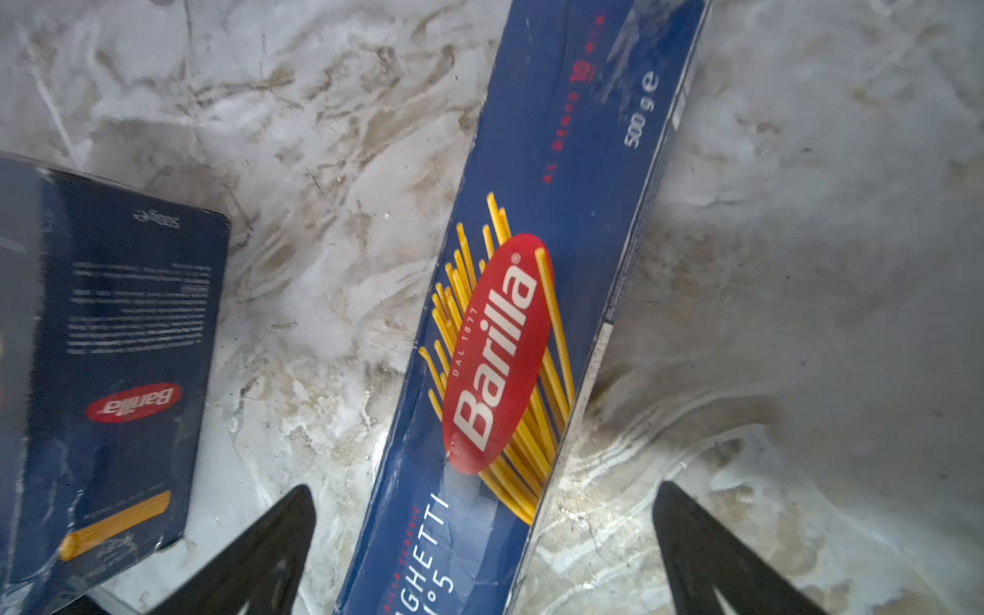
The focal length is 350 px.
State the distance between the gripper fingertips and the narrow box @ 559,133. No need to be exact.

4 in

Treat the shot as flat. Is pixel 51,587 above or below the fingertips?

below

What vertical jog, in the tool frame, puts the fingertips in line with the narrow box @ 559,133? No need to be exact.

3 in up

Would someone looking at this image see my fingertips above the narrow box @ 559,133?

no

